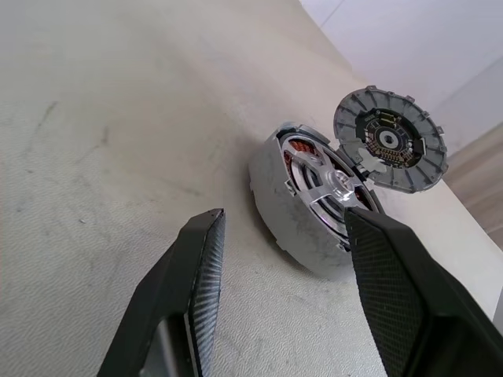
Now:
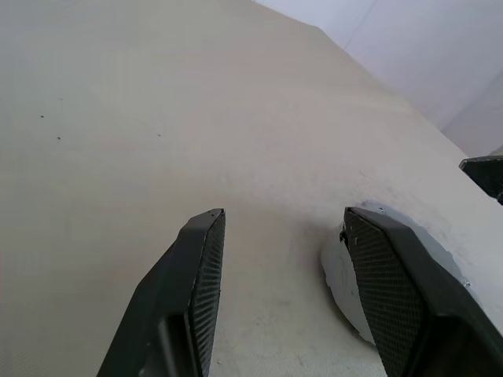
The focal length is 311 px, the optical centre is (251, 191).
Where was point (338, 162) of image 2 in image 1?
[288, 103]
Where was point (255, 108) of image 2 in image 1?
[209, 26]
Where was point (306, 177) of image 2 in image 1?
[250, 100]
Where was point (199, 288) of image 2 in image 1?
on the gripper
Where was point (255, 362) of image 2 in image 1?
[141, 237]
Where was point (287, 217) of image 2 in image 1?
[219, 123]
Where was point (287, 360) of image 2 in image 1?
hidden
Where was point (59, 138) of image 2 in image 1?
out of view
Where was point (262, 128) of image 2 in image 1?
[212, 44]
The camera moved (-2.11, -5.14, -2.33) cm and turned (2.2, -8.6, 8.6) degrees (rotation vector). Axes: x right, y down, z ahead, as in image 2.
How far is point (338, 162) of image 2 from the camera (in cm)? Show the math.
Match in image 1: (288, 103)
Lens distortion: small
With the camera's turn undone = (288, 103) rotated by (-2.2, 8.6, -8.6) degrees = (323, 105)
Disparity in y = 105 - 162 = -57 px
Pixels from centre = 105 - 191 = -86 px
Depth = (focal length * move down - pixels from centre * move ahead) / disparity = (311 * (-5.14) - (-86) * (-2.33)) / (-57) = (-1598.54 - 200.38) / (-57) = -1798.92 / (-57) = 31.6 cm
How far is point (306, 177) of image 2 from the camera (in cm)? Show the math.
Match in image 1: (250, 100)
Lens distortion: small
With the camera's turn undone = (250, 100) rotated by (-2.2, 8.6, -8.6) degrees = (284, 110)
Disparity in y = 110 - 177 = -67 px
Pixels from centre = 110 - 191 = -81 px
Depth = (focal length * move down - pixels from centre * move ahead) / disparity = (311 * (-5.14) - (-81) * (-2.33)) / (-67) = (-1598.54 - 188.73) / (-67) = -1787.27 / (-67) = 26.7 cm
